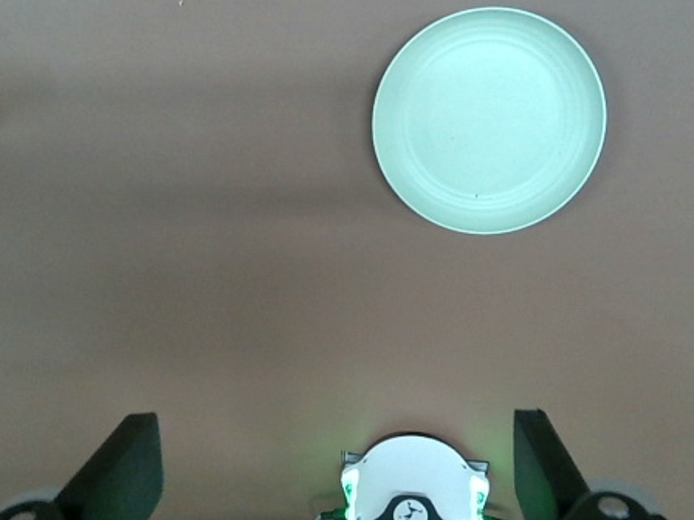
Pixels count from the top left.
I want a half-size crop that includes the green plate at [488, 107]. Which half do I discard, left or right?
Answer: Left
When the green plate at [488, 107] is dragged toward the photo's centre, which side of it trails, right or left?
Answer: Right
